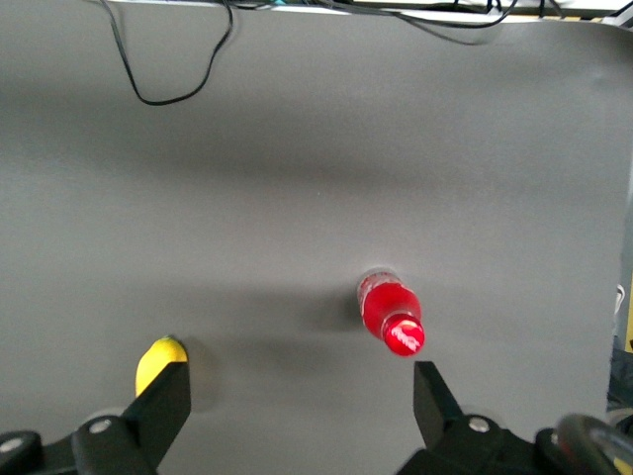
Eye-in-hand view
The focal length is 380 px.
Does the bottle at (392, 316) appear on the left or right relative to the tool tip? Hmm, right.
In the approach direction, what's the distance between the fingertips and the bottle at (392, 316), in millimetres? It's 109 mm.
